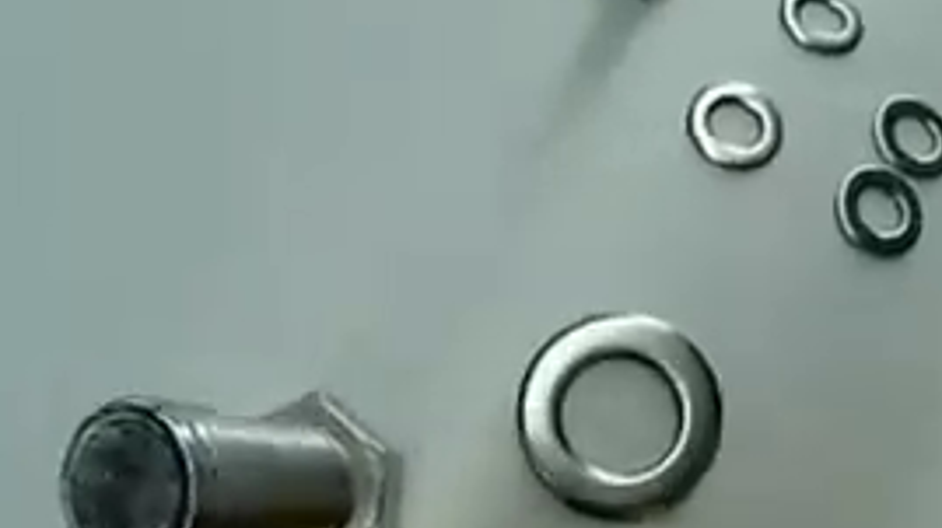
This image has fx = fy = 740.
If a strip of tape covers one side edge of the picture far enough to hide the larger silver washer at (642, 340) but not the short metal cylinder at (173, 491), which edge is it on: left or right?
right
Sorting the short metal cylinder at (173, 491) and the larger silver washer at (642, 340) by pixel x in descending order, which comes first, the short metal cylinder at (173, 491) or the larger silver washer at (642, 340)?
the larger silver washer
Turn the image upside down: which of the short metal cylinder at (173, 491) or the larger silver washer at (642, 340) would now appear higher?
the short metal cylinder
